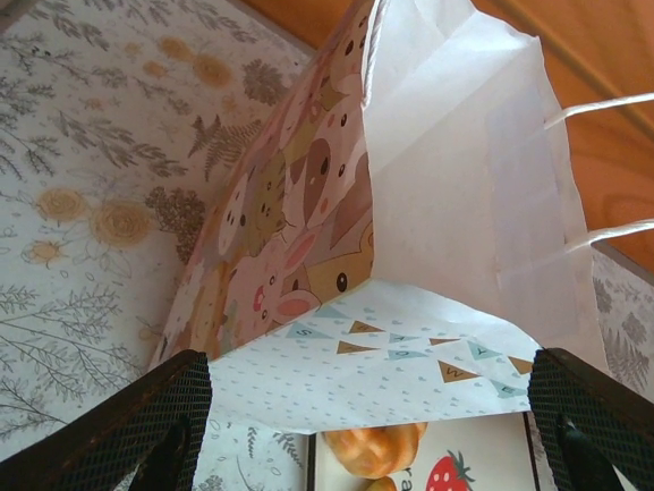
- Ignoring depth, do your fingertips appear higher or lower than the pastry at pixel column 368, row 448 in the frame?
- higher
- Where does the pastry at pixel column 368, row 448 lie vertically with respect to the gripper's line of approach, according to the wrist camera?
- down 249 mm
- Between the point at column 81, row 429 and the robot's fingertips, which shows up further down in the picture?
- the point at column 81, row 429
